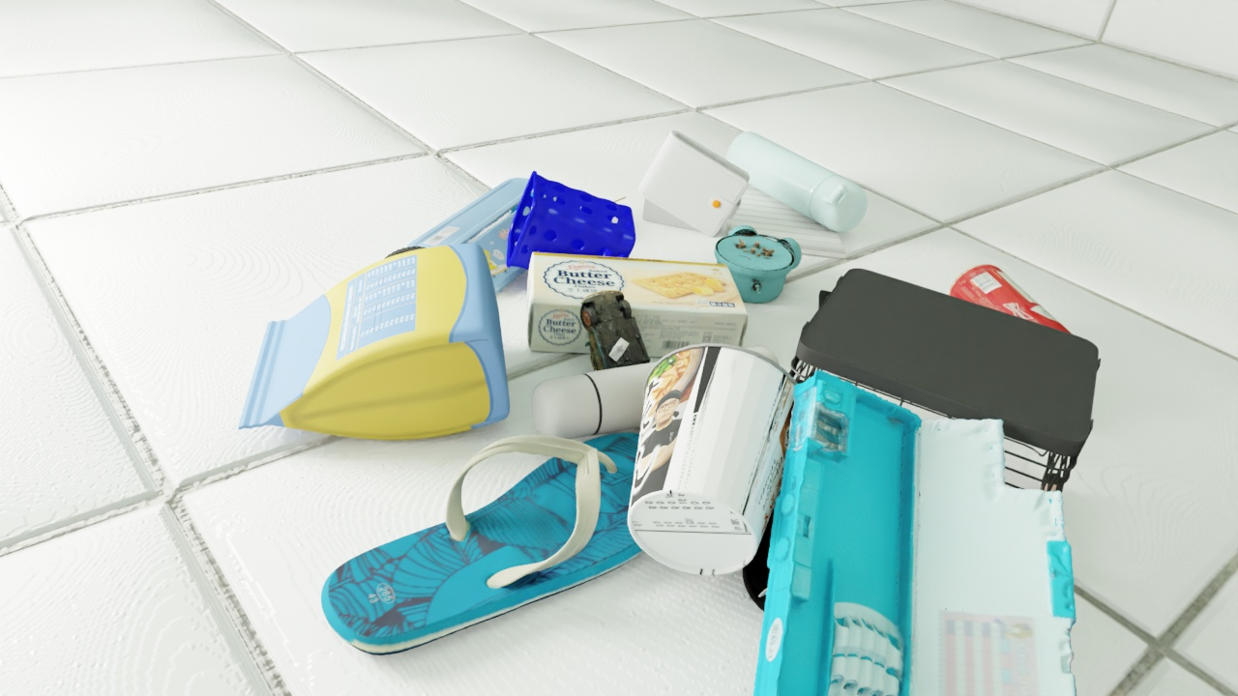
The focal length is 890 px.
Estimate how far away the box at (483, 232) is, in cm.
99.7
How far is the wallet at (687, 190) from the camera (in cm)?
109.0
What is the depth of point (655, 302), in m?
0.85
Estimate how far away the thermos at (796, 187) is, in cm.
117.0
